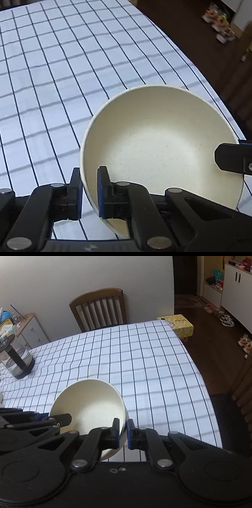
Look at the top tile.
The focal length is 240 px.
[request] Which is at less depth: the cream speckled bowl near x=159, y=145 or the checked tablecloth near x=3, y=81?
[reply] The cream speckled bowl, by the look of it.
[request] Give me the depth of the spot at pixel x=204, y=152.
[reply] The depth is 18.4 cm.
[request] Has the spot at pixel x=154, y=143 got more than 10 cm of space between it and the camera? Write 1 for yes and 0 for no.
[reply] 1
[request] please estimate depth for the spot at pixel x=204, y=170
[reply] Depth: 18.2 cm.
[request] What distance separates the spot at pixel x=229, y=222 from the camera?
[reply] The spot at pixel x=229, y=222 sits about 7.0 cm away.
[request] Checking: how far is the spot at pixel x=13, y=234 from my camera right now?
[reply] It's 6.0 cm away.
